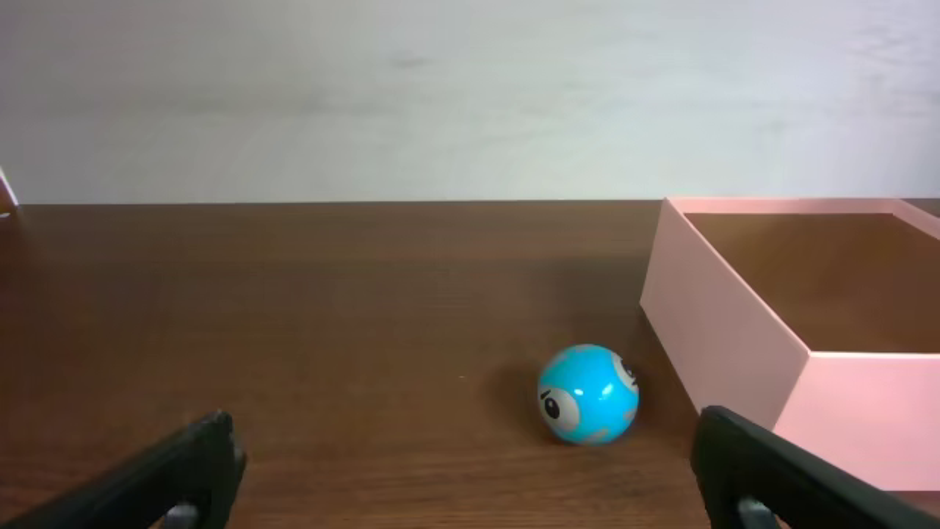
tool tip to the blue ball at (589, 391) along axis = 13.6 cm
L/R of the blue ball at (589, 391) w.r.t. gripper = right
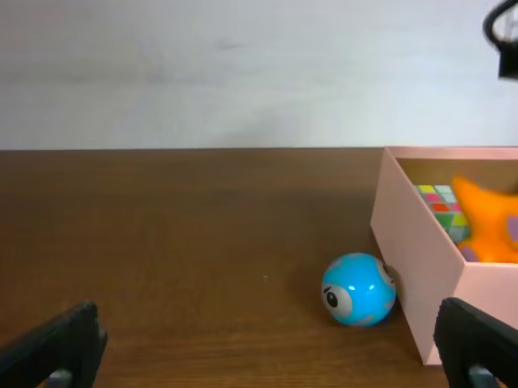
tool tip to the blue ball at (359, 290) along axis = 13.6 cm
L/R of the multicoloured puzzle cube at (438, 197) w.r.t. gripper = right
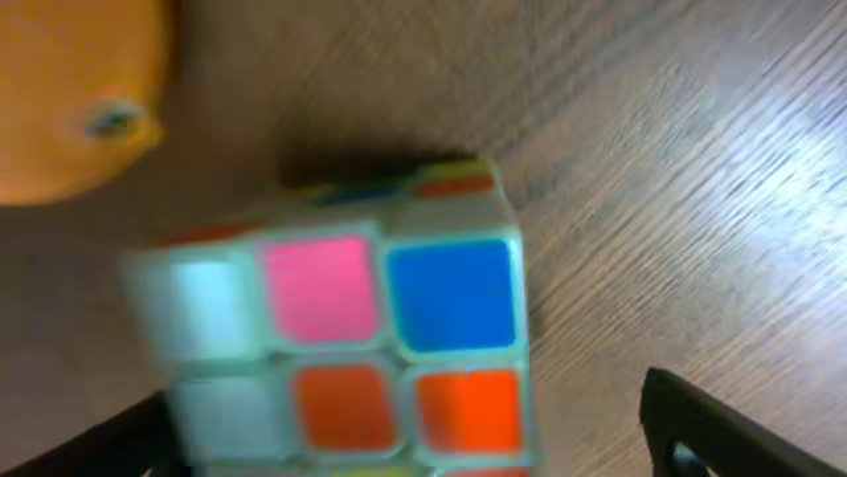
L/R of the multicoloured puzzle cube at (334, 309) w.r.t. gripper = left
